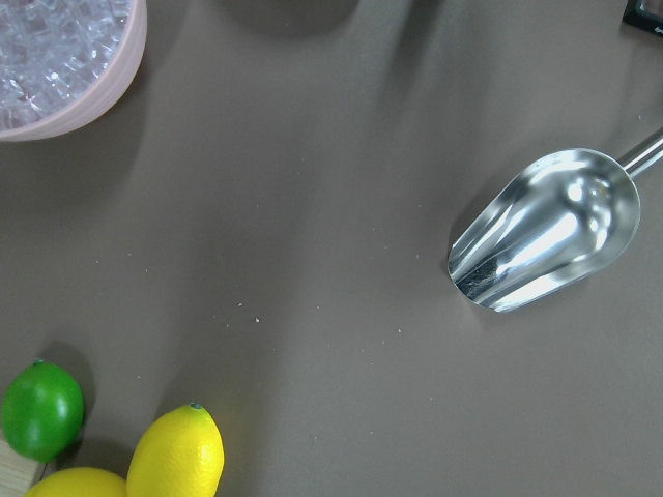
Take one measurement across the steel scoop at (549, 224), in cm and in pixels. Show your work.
True size: about 15.2 cm
Edges: (450, 274), (634, 182)
Size in pixels = sqrt((634 - 450)^2 + (274 - 182)^2) = 206 px
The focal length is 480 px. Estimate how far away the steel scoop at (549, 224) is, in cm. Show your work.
Distance = focal length * true size / size in pixels = 480 * 15.2 / 206 = 35.4 cm
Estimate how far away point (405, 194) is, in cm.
40.0
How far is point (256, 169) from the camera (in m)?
0.399
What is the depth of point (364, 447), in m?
0.393
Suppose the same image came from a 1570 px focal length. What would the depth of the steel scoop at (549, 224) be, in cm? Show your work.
Distance = focal length * true size / size in pixels = 1570 * 15.2 / 206 = 115.8 cm
